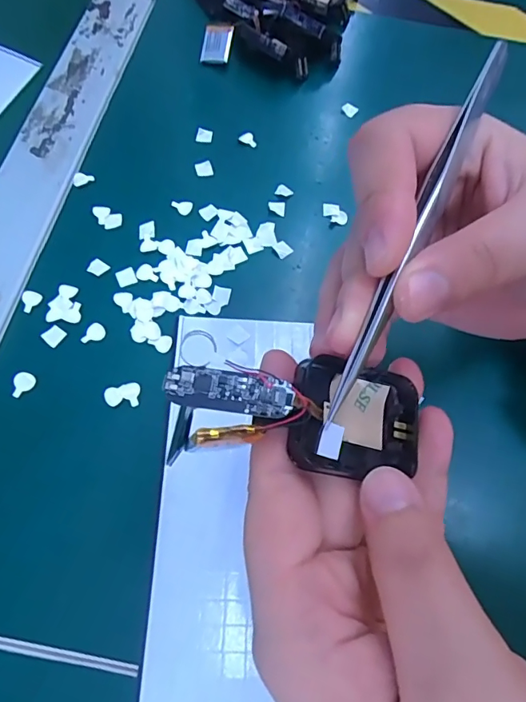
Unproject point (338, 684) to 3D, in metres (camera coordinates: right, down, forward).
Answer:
(0.016, 0.071, 0.102)

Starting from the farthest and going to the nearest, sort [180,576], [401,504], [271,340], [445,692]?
[271,340]
[180,576]
[401,504]
[445,692]

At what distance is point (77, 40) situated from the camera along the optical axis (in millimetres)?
312

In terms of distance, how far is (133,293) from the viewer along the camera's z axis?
24.1cm

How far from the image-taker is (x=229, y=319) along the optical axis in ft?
0.785

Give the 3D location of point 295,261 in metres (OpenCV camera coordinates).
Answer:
(0.017, -0.048, 0.257)

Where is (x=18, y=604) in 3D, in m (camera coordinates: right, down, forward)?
(-0.095, 0.099, 0.186)

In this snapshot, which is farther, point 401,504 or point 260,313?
point 260,313

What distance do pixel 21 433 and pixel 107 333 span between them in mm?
59

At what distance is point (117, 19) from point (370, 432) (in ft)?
1.092

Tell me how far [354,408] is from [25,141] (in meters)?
0.252

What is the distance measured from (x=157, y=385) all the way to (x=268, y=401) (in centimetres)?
10.8

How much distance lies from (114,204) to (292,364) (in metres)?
0.169

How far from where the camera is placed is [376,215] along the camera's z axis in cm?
12.7

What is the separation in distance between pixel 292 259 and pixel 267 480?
0.156m

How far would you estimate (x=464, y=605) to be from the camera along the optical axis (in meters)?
0.102

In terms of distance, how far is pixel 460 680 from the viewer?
0.301 ft

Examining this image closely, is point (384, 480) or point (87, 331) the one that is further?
point (87, 331)

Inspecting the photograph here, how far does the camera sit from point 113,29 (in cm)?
31.8

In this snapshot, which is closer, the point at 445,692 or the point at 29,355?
the point at 445,692

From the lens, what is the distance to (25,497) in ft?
0.670

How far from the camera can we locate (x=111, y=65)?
0.304m

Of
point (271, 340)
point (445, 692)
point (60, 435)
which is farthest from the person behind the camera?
point (271, 340)
